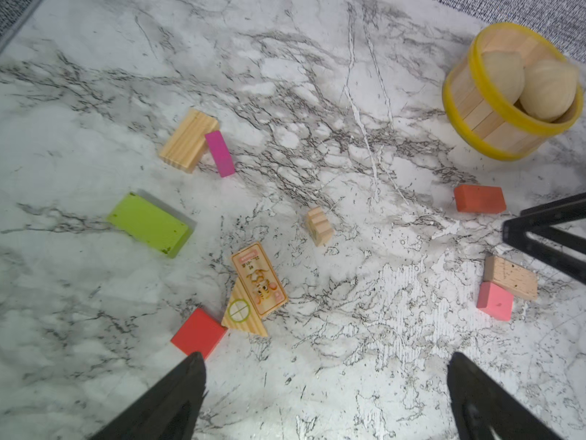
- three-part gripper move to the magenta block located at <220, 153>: Left by 4 inches, then up by 2 inches, then forward by 7 inches
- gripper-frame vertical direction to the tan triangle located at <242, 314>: Down
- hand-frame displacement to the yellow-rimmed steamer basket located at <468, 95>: Right by 8 inches, then up by 3 inches, then forward by 11 inches
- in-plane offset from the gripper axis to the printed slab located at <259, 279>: Left by 2 inches, then down by 2 inches
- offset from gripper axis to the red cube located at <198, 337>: Left by 4 inches, then down by 3 inches
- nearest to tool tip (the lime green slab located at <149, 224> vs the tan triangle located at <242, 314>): The tan triangle
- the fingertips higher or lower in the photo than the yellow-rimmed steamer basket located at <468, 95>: Lower
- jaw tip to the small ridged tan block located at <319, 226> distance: 6 inches
